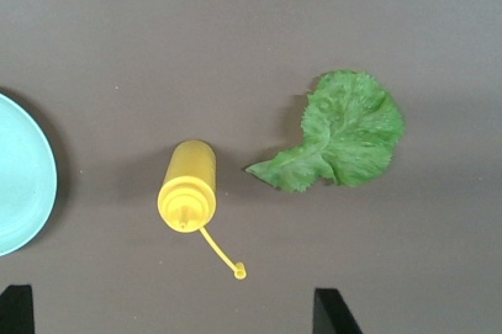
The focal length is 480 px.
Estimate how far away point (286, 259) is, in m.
0.546
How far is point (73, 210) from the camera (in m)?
0.537
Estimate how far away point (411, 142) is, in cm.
51.3
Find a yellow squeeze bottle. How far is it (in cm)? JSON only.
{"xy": [188, 200], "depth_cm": 37.3}
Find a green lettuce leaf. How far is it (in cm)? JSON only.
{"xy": [352, 122], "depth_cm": 50.1}
